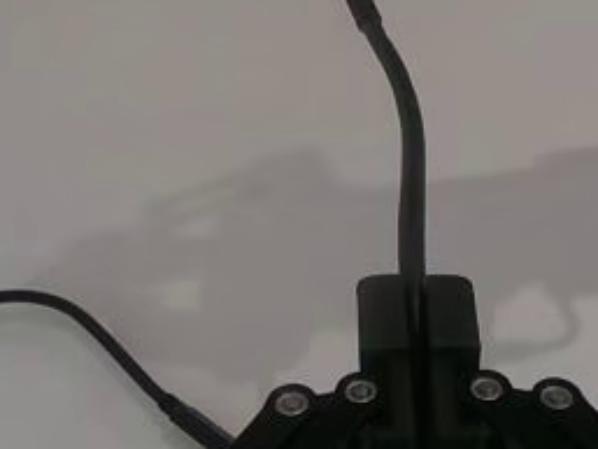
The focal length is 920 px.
Of the two, point (82, 117) and point (364, 436), the farther is point (82, 117).
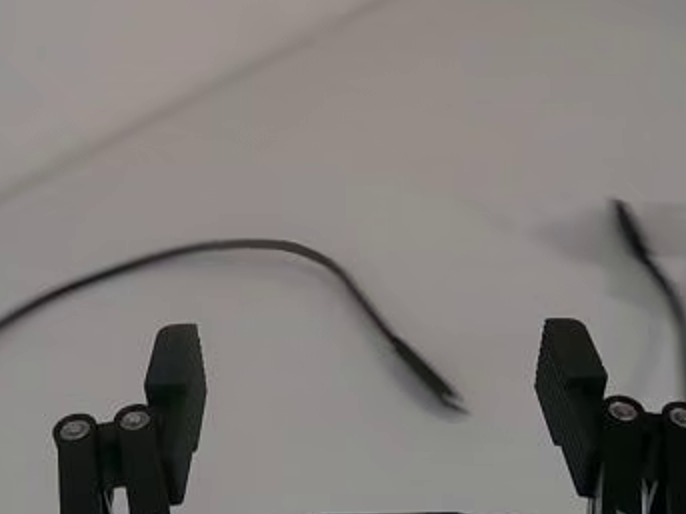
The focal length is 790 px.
Of the two, point (117, 33) and point (659, 391), the farther is point (117, 33).
